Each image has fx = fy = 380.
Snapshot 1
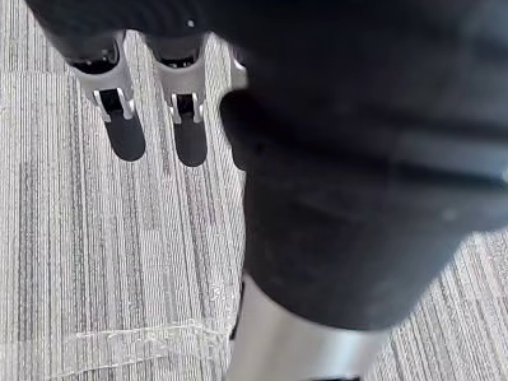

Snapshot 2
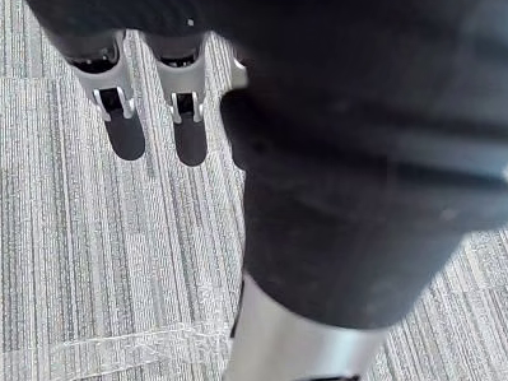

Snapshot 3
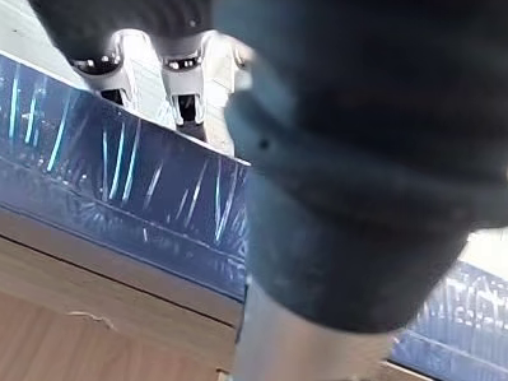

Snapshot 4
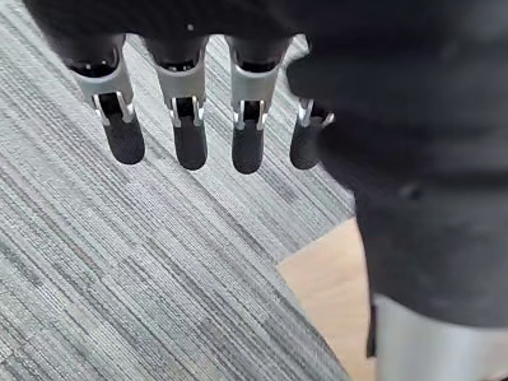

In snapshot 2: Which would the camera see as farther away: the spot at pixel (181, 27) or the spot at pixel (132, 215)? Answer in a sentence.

I think the spot at pixel (132, 215).

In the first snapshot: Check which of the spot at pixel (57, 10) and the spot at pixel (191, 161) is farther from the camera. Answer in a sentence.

The spot at pixel (191, 161) is deeper.

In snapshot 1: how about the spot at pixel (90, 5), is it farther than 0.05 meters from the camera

yes

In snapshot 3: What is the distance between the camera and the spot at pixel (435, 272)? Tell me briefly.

Looks like 0.062 meters.

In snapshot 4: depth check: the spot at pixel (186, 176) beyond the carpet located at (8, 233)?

yes

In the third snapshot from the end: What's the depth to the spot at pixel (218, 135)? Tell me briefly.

0.733 meters.

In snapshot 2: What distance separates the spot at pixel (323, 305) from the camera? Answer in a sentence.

I'd estimate 0.063 meters.

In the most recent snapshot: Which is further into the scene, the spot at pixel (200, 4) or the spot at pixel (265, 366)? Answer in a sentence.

I'd go with the spot at pixel (265, 366).

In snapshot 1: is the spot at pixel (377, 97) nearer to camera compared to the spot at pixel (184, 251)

yes

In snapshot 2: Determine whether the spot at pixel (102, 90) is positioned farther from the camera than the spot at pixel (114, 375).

no

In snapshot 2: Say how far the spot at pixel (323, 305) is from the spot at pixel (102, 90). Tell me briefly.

Just about 0.120 meters.

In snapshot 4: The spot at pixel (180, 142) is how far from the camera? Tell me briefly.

Roughly 0.193 meters.

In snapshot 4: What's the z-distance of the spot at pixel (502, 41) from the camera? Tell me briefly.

Close to 0.039 meters.

